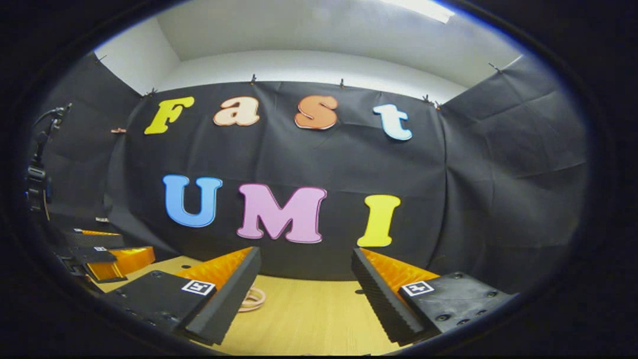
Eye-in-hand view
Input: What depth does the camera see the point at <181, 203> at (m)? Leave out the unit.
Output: 0.666
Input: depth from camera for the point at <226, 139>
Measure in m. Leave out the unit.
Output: 0.722
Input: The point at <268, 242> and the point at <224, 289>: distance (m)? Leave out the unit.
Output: 0.688
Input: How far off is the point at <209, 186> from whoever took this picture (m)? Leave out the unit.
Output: 0.695
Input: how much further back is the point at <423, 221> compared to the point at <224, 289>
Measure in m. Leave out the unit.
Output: 0.669
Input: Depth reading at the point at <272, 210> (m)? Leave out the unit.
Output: 0.696
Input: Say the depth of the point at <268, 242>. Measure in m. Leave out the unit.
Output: 0.691
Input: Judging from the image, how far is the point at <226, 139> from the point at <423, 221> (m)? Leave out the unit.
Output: 1.028
